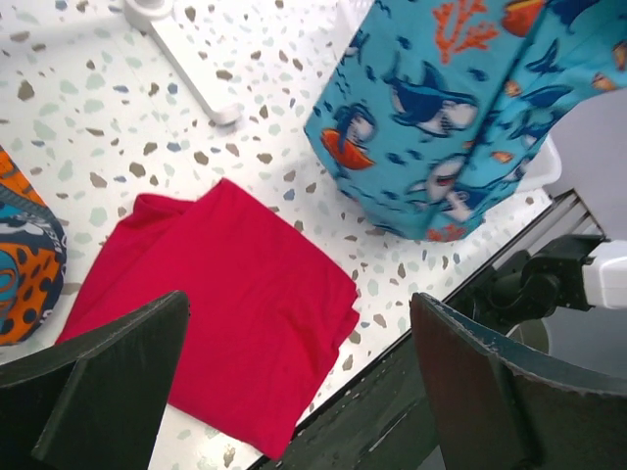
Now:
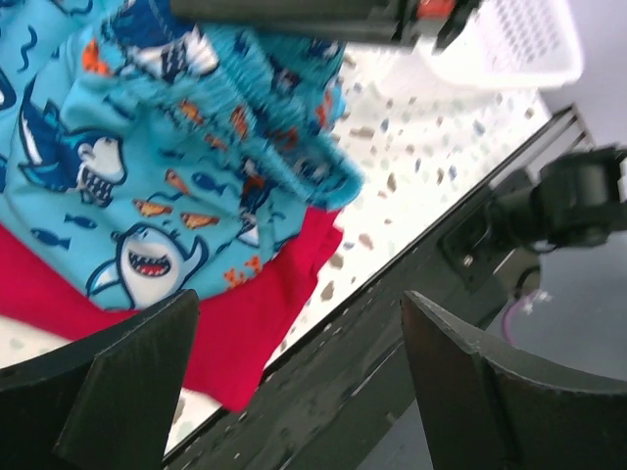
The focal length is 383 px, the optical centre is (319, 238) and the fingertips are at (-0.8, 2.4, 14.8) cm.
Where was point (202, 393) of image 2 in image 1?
[247, 443]
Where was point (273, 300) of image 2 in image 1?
[303, 369]
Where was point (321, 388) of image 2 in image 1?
[343, 444]
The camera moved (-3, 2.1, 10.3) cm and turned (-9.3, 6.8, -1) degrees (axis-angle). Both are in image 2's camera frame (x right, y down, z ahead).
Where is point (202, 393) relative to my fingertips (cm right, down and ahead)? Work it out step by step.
Match in image 1: (247, 443)
Lens distortion: small
With the camera's turn undone = (247, 443) rotated by (9.3, -6.8, 1) degrees = (202, 372)
Parallax in y = 372 − 393 = -21 px
Pixels from centre = 372 − 238 = 134 px
Depth = (focal length × move down − pixels from centre × move ahead) / parallax = (383 × 2.1 − 134 × 10.3) / (-21) = (804.3 − 1380.2) / (-21) = -575.9 / (-21) = 27.4 cm
Right of the camera ≈ -8.5 cm
Down from the camera ≈ 11.2 cm
From the fingertips = (right, down, depth) − fingertips = (-8.5, 11.2, 27.4) − (-0.8, 2.4, 14.8) = (-7.7, 8.8, 12.6) cm
If I closed now, would that point be between the fingertips? no
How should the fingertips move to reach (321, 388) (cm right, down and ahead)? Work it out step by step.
Match in image 1: (343, 444)
Lens distortion: small
With the camera's turn undone = (343, 444) rotated by (9.3, -6.8, 1) degrees = (294, 370)
Parallax in x = 294 − 321 = -27 px
Pixels from centre = 294 − 319 = -25 px
Depth = (focal length × move right − pixels from centre × move ahead) / parallax = (383 × (-3) − (-25) × 10.3) / (-27) = (-1149 − (-257.5)) / (-27) = -891.5 / (-27) = 33.0 cm
Right of the camera = (x − centre x) × depth / focal length = (321 − 319) × 33.0 / 383 = 0.2 cm
Down from the camera = (y − centre y) × depth / focal length = (388 − 238) × 33.0 / 383 = 12.9 cm
From the fingertips = (right, down, depth) − fingertips = (0.2, 12.9, 33.0) − (-0.8, 2.4, 14.8) = (1.0, 10.5, 18.2) cm
If I closed now, would that point be between the fingertips? no
